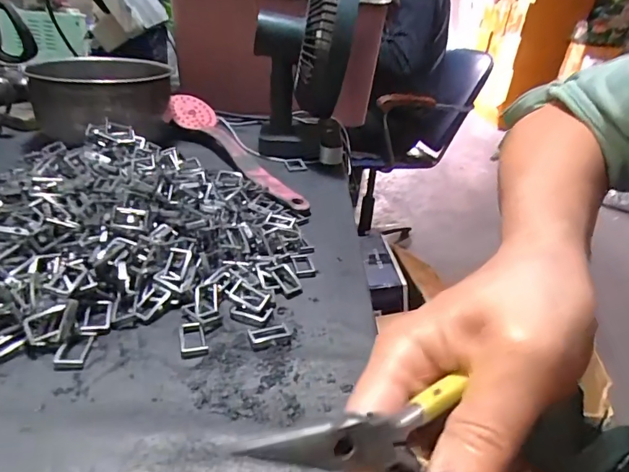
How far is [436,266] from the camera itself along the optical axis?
202.4cm

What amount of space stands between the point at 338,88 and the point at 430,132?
107.9 centimetres

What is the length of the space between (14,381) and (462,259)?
2.041 m

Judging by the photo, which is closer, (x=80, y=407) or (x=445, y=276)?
(x=80, y=407)

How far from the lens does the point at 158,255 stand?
1.094 ft

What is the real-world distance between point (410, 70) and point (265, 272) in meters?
1.233

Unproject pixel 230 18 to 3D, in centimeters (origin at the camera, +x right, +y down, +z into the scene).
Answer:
(-12.9, -33.5, 69.7)

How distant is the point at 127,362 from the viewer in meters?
0.273

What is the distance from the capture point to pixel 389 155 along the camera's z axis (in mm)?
1502

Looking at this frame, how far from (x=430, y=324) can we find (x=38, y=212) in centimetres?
29.6

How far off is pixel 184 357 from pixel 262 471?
0.087 meters

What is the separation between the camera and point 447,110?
4.814ft

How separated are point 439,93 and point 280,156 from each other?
115.2cm

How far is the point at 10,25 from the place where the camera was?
1.951 ft

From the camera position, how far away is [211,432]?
0.764ft

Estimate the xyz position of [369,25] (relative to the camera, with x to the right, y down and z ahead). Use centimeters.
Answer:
(8.1, -30.8, 65.7)

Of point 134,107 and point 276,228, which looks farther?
point 134,107

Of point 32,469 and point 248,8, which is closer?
point 32,469

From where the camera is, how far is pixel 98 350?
279mm

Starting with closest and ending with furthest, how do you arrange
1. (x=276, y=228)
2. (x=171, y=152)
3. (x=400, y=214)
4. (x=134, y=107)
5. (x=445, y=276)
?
(x=276, y=228) → (x=171, y=152) → (x=134, y=107) → (x=445, y=276) → (x=400, y=214)

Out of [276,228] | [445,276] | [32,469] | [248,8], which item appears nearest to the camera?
[32,469]

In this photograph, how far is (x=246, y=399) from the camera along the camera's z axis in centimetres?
25.5

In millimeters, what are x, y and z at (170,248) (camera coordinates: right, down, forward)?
(-103, 8, 334)
